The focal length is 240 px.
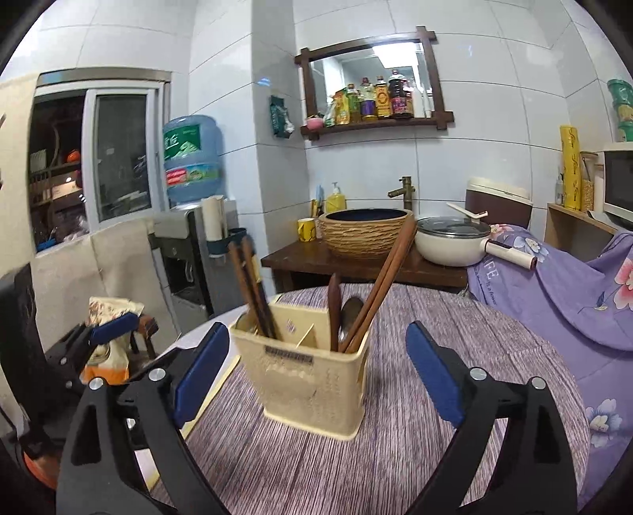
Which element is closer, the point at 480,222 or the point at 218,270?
the point at 480,222

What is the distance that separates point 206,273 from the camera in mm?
950

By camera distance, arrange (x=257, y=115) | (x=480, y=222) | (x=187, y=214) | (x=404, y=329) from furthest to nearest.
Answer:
(x=257, y=115) > (x=187, y=214) > (x=480, y=222) > (x=404, y=329)

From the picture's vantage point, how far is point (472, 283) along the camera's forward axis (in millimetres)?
631

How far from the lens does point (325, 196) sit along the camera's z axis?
1294 millimetres

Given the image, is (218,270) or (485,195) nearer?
(485,195)

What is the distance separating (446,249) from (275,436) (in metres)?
0.667

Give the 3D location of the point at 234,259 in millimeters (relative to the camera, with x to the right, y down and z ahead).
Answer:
(-97, 4, 278)

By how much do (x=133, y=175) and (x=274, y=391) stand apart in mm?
1230

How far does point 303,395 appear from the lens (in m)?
0.230

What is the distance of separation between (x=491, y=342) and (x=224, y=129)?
124.0cm

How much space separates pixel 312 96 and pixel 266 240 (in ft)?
2.702

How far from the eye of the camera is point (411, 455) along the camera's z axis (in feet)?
0.645

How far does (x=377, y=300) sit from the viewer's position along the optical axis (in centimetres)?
21.3

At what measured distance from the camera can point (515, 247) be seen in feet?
1.770

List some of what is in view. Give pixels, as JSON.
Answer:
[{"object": "purple floral cloth", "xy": [554, 285]}]

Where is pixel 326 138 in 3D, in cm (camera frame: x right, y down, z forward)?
(5.4, -62.3, 118.8)

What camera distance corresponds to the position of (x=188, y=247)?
0.892m
